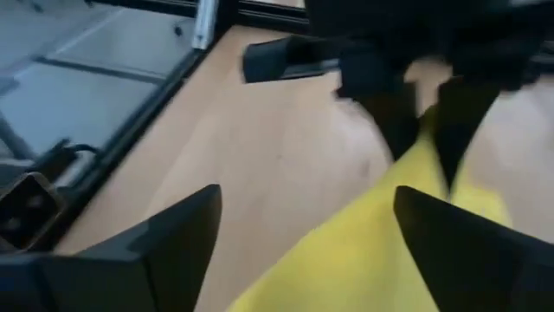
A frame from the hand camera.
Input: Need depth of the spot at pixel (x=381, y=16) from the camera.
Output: The spot at pixel (x=381, y=16) sits about 122 millimetres away.
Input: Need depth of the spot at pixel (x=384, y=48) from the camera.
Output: The spot at pixel (x=384, y=48) sits about 130 millimetres away.
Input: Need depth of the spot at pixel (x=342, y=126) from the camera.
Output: The spot at pixel (x=342, y=126) sits about 323 millimetres away.
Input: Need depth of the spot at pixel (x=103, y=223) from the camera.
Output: The spot at pixel (x=103, y=223) sits about 221 millimetres away.
